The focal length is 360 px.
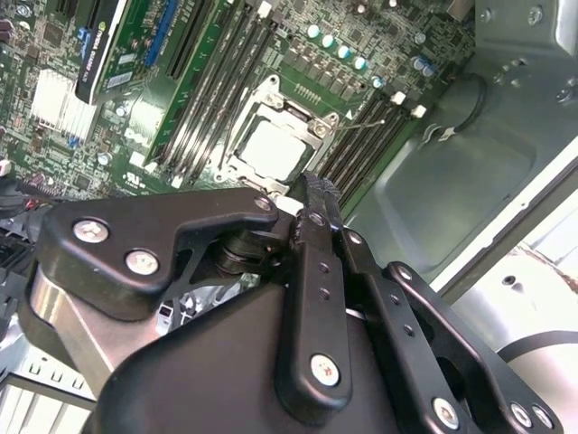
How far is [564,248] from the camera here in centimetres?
38.0

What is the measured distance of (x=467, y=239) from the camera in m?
0.180

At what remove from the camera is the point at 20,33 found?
0.847 feet

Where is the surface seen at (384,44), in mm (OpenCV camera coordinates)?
(72, -126, 263)

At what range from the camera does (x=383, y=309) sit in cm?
8.7

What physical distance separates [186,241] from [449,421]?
0.218ft

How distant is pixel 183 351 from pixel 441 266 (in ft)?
0.527

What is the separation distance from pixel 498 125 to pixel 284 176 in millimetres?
160

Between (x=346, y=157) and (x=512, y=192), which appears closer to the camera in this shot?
(x=512, y=192)

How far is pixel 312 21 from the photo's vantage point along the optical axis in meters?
0.255

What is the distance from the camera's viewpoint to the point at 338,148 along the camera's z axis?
299mm

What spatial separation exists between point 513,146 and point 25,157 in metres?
0.364

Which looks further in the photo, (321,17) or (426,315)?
(321,17)

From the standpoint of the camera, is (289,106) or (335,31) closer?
(335,31)

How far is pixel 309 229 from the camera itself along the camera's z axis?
113 millimetres

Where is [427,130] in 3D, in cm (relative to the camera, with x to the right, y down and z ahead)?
(10.9, -6.6, 27.7)

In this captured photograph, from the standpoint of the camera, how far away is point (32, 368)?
0.314m

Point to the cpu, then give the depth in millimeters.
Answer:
(272, 149), 293 millimeters
